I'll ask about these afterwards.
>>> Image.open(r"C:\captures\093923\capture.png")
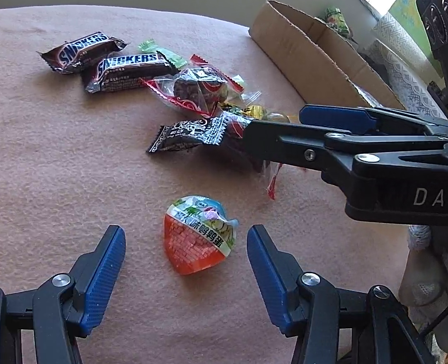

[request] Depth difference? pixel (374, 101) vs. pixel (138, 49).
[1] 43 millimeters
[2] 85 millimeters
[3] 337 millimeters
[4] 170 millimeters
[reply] [2] 85 millimeters
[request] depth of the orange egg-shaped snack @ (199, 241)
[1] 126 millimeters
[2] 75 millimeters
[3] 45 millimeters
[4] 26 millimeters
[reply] [1] 126 millimeters
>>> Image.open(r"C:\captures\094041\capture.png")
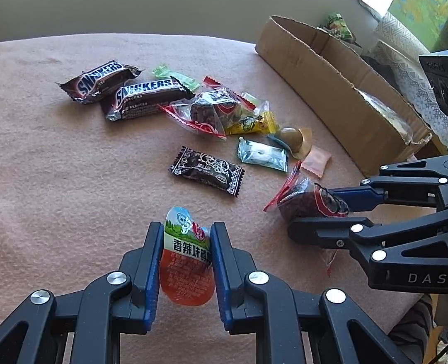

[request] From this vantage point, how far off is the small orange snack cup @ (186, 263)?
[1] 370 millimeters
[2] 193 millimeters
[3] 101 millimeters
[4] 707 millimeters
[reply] [3] 101 millimeters
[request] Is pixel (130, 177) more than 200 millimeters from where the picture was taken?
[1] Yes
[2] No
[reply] [2] No
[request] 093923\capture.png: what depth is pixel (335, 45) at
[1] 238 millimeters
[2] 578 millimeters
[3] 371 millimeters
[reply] [3] 371 millimeters
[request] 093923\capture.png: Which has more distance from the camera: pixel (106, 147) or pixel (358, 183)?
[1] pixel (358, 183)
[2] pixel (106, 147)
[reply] [2] pixel (106, 147)
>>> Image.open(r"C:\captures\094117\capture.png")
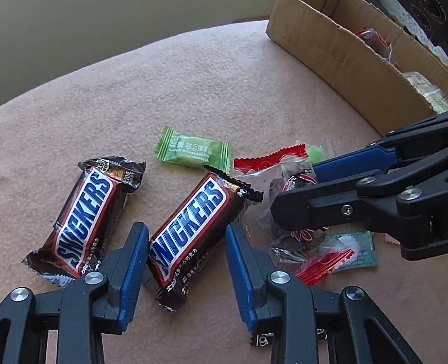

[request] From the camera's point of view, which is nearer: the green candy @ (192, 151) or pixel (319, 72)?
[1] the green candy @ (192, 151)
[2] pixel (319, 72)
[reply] [1] the green candy @ (192, 151)
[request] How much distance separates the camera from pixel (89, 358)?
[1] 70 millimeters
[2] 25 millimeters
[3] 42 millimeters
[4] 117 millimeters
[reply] [3] 42 millimeters
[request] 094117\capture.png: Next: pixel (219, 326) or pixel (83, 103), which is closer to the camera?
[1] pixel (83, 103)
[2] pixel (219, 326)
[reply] [2] pixel (219, 326)
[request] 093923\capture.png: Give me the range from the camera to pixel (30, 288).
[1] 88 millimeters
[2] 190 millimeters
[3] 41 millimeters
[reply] [1] 88 millimeters
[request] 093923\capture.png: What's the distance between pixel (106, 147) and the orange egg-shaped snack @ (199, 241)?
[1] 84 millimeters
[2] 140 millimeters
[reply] [1] 84 millimeters
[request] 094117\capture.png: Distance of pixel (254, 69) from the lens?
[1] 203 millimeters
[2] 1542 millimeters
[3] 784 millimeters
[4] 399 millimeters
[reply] [1] 203 millimeters
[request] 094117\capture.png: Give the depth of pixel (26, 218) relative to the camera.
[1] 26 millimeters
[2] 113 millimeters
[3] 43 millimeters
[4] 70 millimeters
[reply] [2] 113 millimeters
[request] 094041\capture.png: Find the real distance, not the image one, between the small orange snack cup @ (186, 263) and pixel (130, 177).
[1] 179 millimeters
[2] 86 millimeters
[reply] [2] 86 millimeters
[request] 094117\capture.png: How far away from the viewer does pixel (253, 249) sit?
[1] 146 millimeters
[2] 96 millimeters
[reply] [2] 96 millimeters
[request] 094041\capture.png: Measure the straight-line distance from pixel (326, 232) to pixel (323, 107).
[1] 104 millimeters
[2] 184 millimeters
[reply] [2] 184 millimeters
